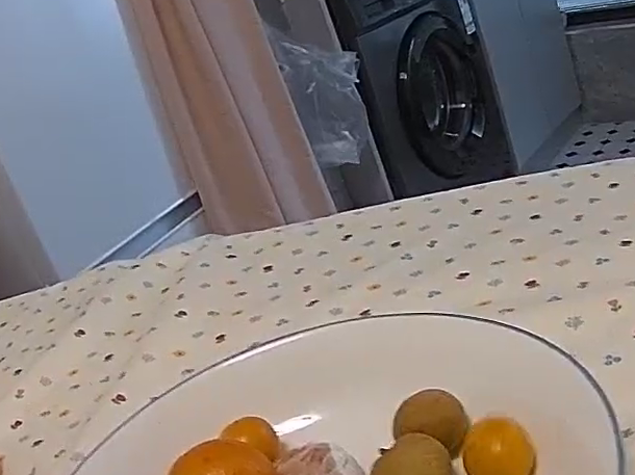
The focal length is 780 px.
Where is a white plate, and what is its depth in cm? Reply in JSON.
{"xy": [331, 383], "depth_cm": 31.5}
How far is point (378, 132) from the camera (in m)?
1.72
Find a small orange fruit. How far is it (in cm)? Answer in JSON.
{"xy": [222, 463], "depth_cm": 26.3}
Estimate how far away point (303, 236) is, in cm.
54.5
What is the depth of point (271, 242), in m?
0.55
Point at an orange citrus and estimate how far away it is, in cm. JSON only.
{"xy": [499, 458], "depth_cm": 24.8}
